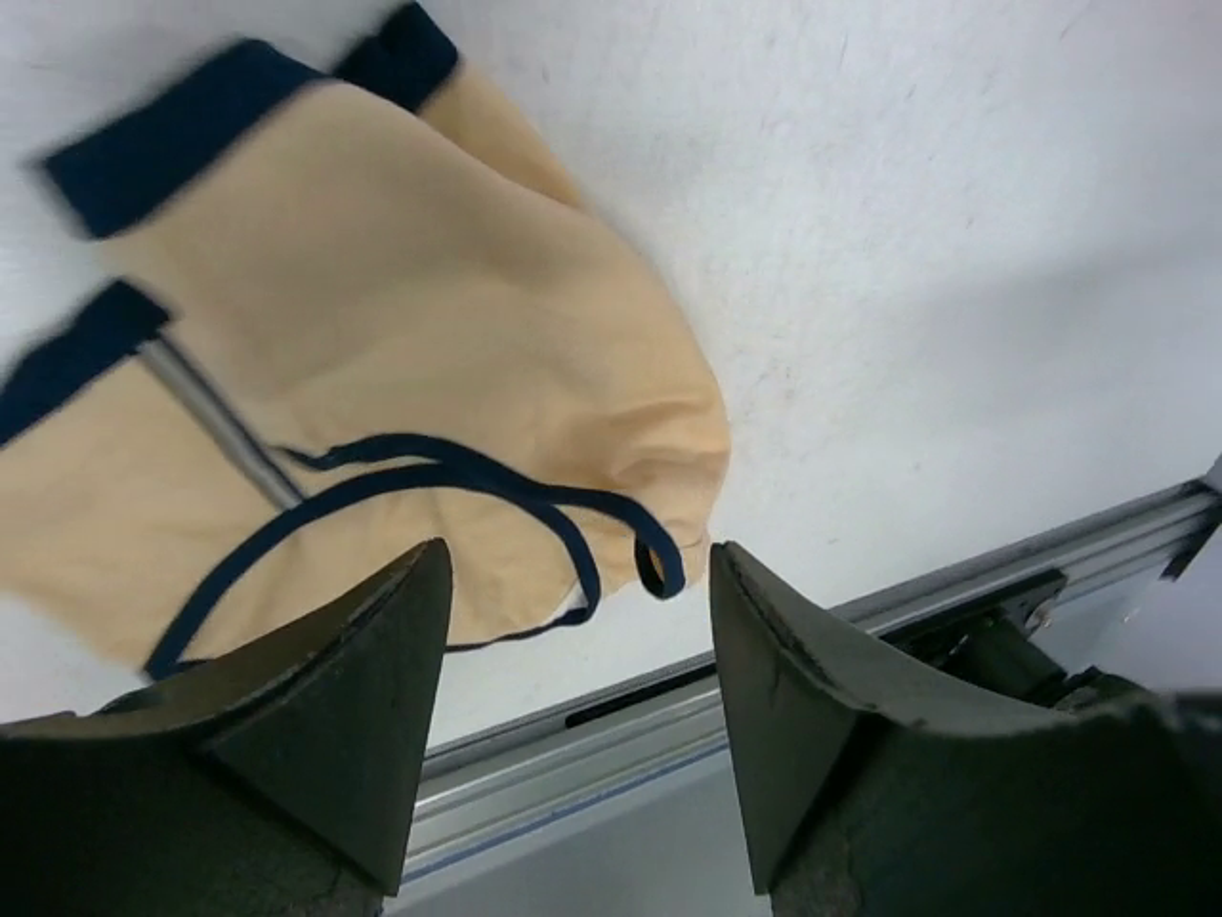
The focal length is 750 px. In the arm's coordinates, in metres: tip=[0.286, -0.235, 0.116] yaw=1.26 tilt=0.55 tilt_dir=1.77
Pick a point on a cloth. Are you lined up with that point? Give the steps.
Cloth: at (371, 339)
Where the gripper would land: (434, 345)
Offset right in the image ≈ -0.018 m
Offset up in the image ≈ 0.006 m
Image right, in the arm's axes = (cos(yaw), sin(yaw)) = (cos(1.26), sin(1.26)) = (0.306, 0.952)
Image up, in the arm's axes = (-sin(yaw), cos(yaw)) = (-0.952, 0.306)
Move = offset right · image right + offset up · image up = -0.018 · (0.306, 0.952) + 0.006 · (-0.952, 0.306) = (-0.011, -0.015) m
Target = tip + move = (0.286, -0.235) + (-0.011, -0.015) = (0.275, -0.250) m
Length of the move = √((-0.011)² + (-0.015)²) = 0.019 m
Lined up (within 0.02 m)? 0.019 < 0.02, so yes
